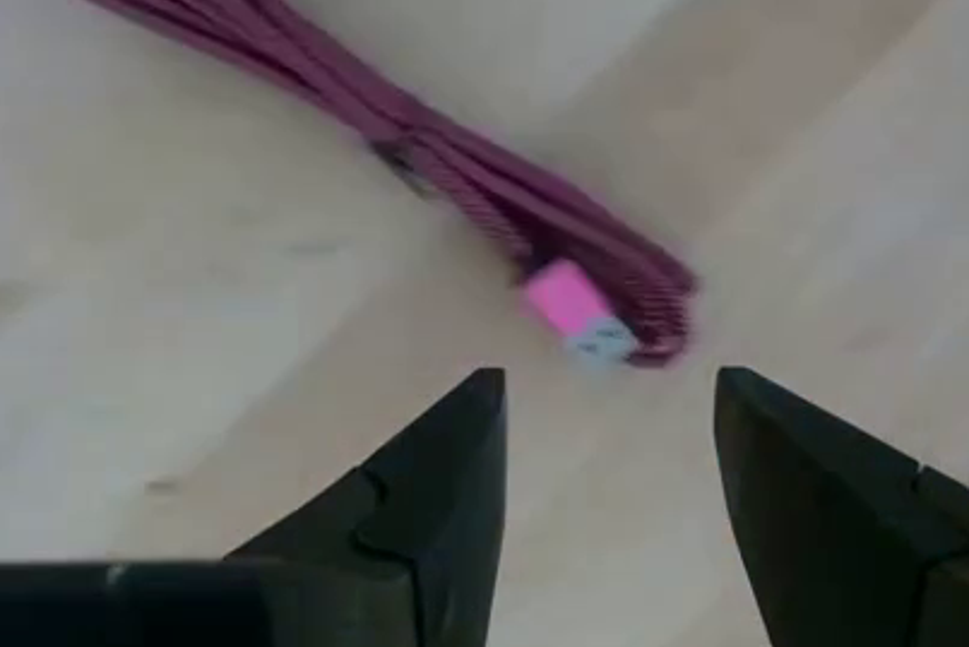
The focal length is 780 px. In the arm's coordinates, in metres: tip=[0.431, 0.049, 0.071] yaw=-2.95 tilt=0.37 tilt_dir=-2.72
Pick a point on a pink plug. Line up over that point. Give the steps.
Pink plug: pixel (578, 313)
Spot straight below the gripper: (467, 265)
Offset right in the image ≈ 0.021 m
Offset up in the image ≈ -0.010 m
Image right, in the arm's axes = (cos(yaw), sin(yaw)) = (cos(-2.95), sin(-2.95)) = (-0.982, -0.190)
Image up, in the arm's axes = (-sin(yaw), cos(yaw)) = (0.190, -0.982)
Move = offset right * image right + offset up * image up = 0.021 * (-0.982, -0.190) + (-0.010) * (0.190, -0.982) = (-0.023, 0.006) m
Goal = tip + move = (0.431, 0.049) + (-0.023, 0.006) = (0.408, 0.055) m
Distance to move = sqrt((-0.023)^2 + 0.006^2) = 0.024 m
Lined up before the move (within 0.02 m)? 0.024 >= 0.02, so no
